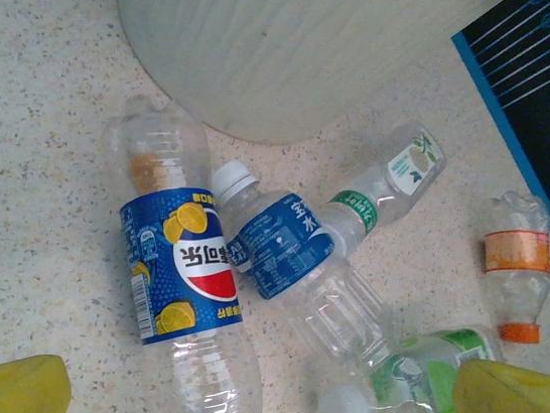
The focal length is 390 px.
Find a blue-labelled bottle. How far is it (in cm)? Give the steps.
Location: (207, 396)
Opposite edges: (133, 295), (233, 281)
Span in pixels = sqrt((233 - 133)**2 + (295 - 281)**2) = 101 px
Physical span ~ 5.4 cm
Distance = focal length * physical span / span in pixels = 390 * 5.4 / 101 = 20.9 cm
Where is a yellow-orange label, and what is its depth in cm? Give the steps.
Location: (515, 249)
Opposite edges: (517, 231), (517, 269)
Span in pixels = 269 - 231 = 38 px
Physical span ~ 3.9 cm
Distance = focal length * physical span / span in pixels = 390 * 3.9 / 38 = 40.0 cm
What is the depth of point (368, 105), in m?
0.419
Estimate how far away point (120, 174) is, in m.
0.226
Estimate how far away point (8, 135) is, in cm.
23.4
